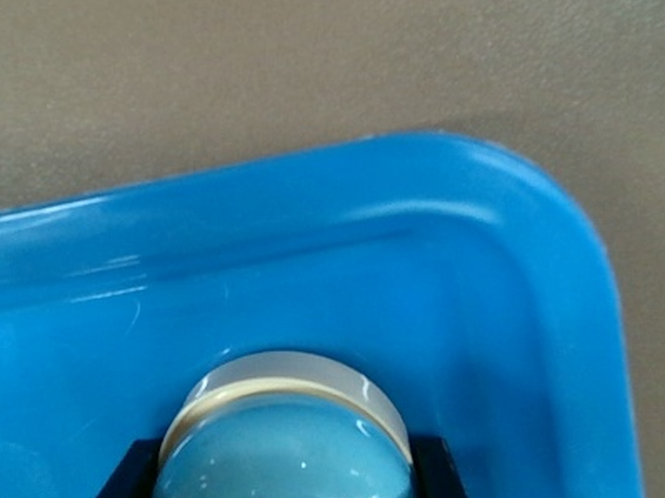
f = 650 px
Euclidean distance the light blue dome bell near (284,495) to point (560,320) (m):
0.061
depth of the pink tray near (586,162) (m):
Not in view.
tray visible:
Yes.
